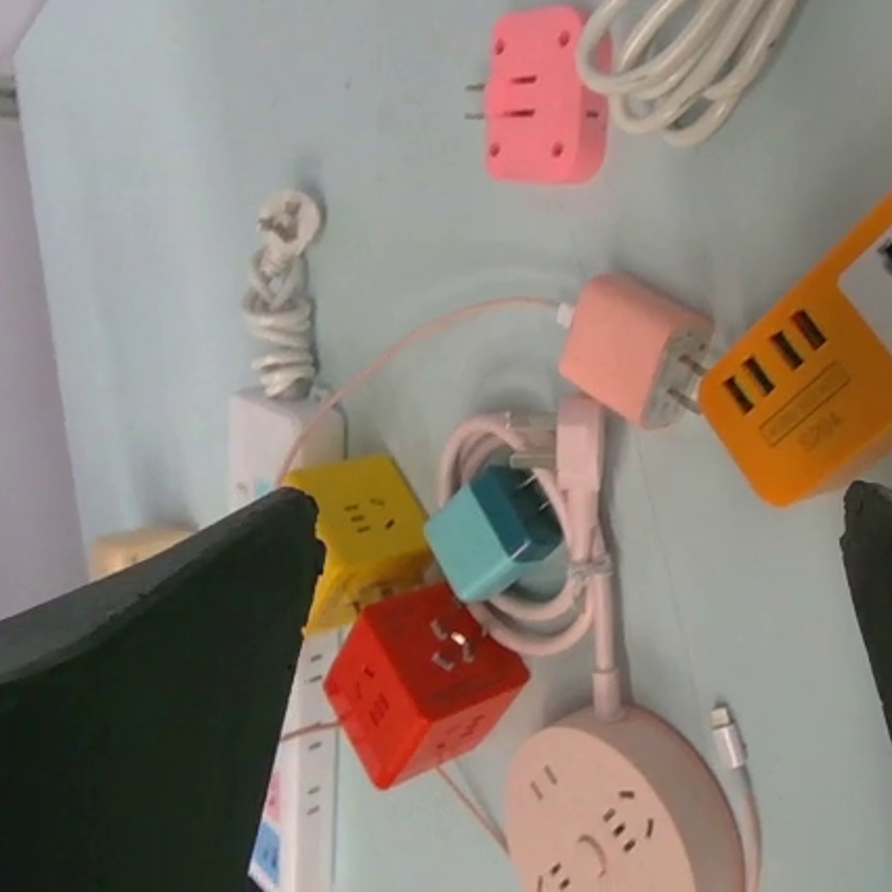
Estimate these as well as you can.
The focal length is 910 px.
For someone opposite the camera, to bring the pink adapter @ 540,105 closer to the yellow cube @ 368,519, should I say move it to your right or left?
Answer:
right
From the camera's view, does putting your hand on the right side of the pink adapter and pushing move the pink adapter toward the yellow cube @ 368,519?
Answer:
yes
